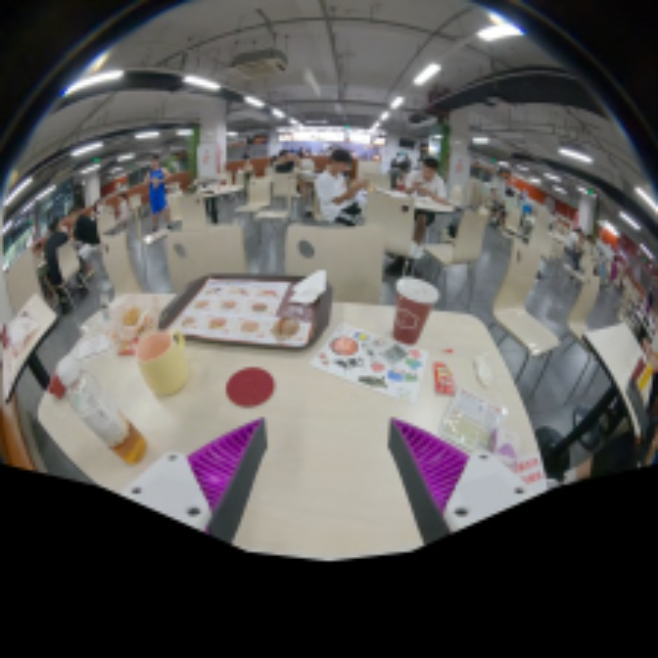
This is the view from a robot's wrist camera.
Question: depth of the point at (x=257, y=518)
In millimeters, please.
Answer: Approximately 259 mm

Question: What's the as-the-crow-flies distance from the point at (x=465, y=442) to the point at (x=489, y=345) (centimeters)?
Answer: Approximately 30.4 cm

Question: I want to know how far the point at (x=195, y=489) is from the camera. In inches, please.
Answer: Approximately 2.8 in

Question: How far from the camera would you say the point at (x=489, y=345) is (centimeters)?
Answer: Approximately 55.5 cm

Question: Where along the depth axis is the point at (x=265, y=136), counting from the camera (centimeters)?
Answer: Approximately 594.6 cm

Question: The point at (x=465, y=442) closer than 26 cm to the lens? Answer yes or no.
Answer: No

